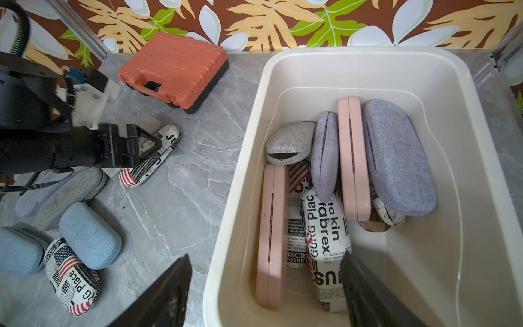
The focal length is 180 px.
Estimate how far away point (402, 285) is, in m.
0.235
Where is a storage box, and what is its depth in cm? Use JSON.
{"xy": [447, 260], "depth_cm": 17.4}
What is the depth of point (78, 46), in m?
0.637
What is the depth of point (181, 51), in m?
0.503
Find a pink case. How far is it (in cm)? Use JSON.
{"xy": [355, 174], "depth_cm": 22.4}
